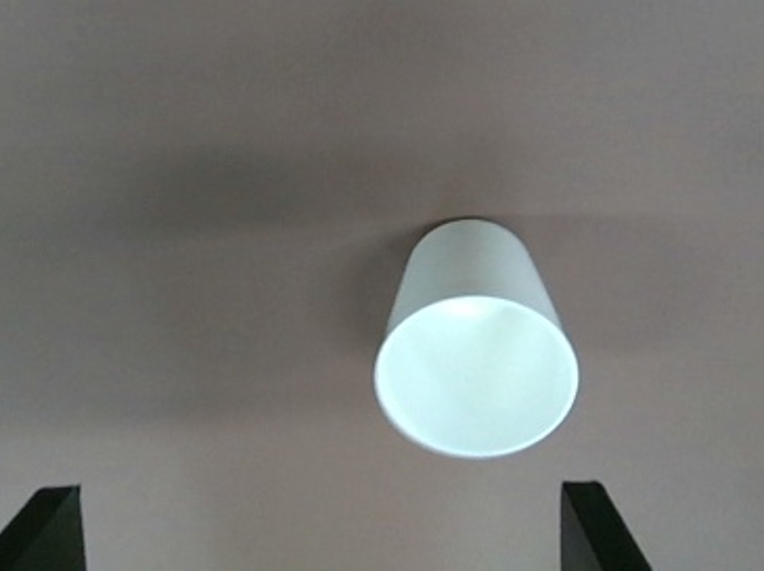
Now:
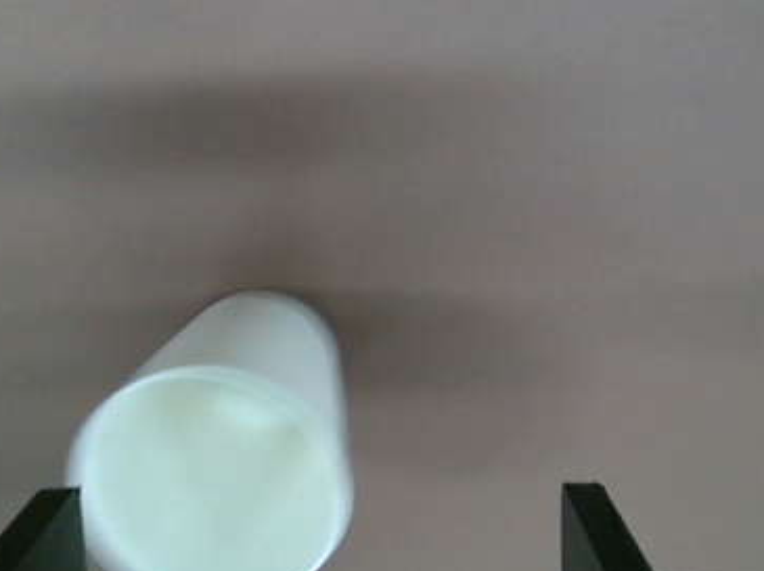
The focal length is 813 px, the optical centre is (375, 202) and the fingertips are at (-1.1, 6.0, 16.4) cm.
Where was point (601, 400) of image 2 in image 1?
[761, 287]
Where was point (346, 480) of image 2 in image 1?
[572, 365]
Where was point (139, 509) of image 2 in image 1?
[415, 398]
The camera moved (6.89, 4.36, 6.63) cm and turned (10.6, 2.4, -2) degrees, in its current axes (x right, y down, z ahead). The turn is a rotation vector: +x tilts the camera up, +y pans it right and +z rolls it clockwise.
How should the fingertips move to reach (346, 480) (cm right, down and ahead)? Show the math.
In image 1: (572, 365)
Lens distortion: small
With the camera's turn undone = (572, 365) rotated by (-10.6, -2.4, 2) degrees = (538, 534)
Disparity in x = 538 − 346 = 192 px
Pixels from centre = 538 − 375 = 163 px
Depth = (focal length × move right − pixels from centre × move ahead) ÷ disparity = (813 × 6.89 − 163 × 6.63) ÷ 192 = (5601.57 − 1080.69) ÷ 192 = 4520.88 ÷ 192 = 23.5 cm
Right of the camera = (x − centre x) × depth ÷ focal length = (346 − 375) × 23.5 ÷ 813 = -0.8 cm
Down from the camera = (y − centre y) × depth ÷ focal length = (480 − 202) × 23.5 ÷ 813 = 8.0 cm
From the fingertips = (right, down, depth) − fingertips = (-0.8, 8.0, 23.5) − (-1.1, 6.0, 16.4) = (0.3, 2.0, 7.1) cm
Would the fingertips close on that exact spot? no
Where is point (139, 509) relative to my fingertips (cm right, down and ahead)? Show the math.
In image 1: (415, 398)
Lens distortion: small
With the camera's turn undone = (415, 398) rotated by (-10.6, -2.4, 2) degrees = (372, 567)
Disparity in x = 372 − 139 = 233 px
Pixels from centre = 372 − 375 = -3 px
Depth = (focal length × move right − pixels from centre × move ahead) ÷ disparity = (813 × 6.89 − (-3) × 6.63) ÷ 233 = (5601.57 − (-19.89)) ÷ 233 = 5621.46 ÷ 233 = 24.1 cm
Right of the camera = (x − centre x) × depth ÷ focal length = (139 − 375) × 24.1 ÷ 813 = -7.0 cm
Down from the camera = (y − centre y) × depth ÷ focal length = (509 − 202) × 24.1 ÷ 813 = 9.1 cm
From the fingertips = (right, down, depth) − fingertips = (-7.0, 9.1, 24.1) − (-1.1, 6.0, 16.4) = (-5.9, 3.1, 7.7) cm
Would the fingertips close on that exact spot? no
